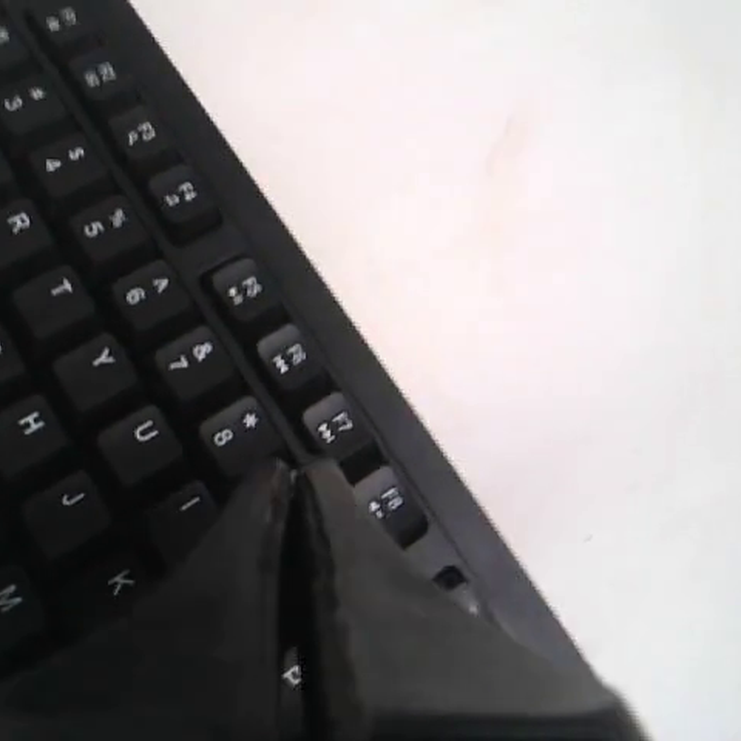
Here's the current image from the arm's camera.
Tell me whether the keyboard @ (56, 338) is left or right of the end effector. Left.
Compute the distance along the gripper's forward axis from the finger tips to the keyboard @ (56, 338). ~0.056 m.
